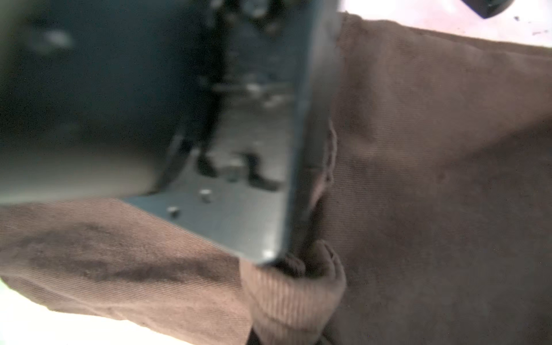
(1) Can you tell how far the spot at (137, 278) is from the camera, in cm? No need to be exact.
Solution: Somewhere near 12 centimetres.
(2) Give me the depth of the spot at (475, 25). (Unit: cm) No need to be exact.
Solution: 13 centimetres.
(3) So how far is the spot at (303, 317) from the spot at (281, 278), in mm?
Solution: It's about 14 millimetres.
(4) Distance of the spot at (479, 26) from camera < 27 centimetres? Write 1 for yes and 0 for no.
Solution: 1
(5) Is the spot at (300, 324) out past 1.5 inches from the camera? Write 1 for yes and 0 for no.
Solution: 1
